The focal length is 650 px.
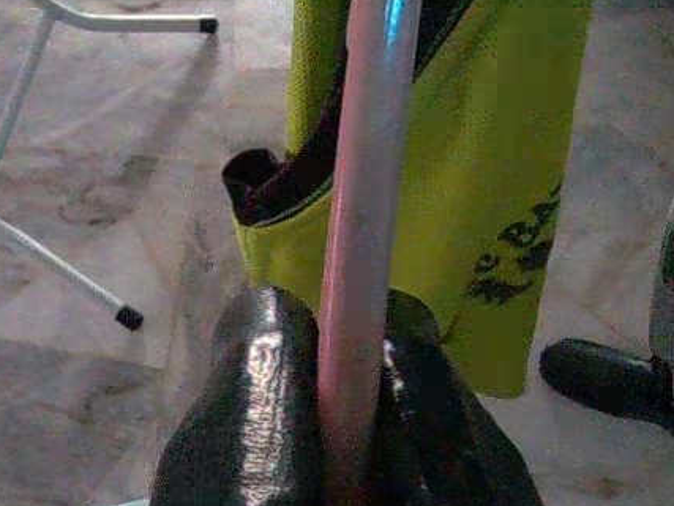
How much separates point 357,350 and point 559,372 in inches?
28.33

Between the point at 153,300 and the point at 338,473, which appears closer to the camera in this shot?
the point at 338,473

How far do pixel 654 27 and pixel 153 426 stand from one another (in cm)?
87.8

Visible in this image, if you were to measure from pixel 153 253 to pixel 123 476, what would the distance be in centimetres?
30.0

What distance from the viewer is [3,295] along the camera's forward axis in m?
0.866

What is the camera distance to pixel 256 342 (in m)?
0.068

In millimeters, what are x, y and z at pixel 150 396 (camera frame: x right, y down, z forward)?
(-237, 182, 785)

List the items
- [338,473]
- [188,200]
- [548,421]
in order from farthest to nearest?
[188,200]
[548,421]
[338,473]

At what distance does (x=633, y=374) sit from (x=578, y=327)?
0.271 ft

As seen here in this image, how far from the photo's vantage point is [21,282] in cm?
87.1

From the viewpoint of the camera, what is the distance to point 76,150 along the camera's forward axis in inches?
37.71

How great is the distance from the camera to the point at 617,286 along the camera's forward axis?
2.588 ft

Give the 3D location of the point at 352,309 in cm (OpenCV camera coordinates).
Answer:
(0.1, 0.6, 6.5)

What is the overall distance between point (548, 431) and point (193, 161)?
0.588 m

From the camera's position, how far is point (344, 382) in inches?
2.50

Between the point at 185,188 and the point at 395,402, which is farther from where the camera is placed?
the point at 185,188

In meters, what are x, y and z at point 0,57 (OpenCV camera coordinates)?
(-0.580, -0.338, 1.064)

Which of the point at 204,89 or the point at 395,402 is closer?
the point at 395,402

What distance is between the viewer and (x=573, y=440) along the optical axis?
28.00 inches

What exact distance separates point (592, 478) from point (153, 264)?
23.33 inches

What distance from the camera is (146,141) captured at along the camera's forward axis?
94.9 cm

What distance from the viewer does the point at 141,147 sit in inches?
37.26

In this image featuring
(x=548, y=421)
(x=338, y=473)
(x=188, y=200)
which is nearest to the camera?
(x=338, y=473)
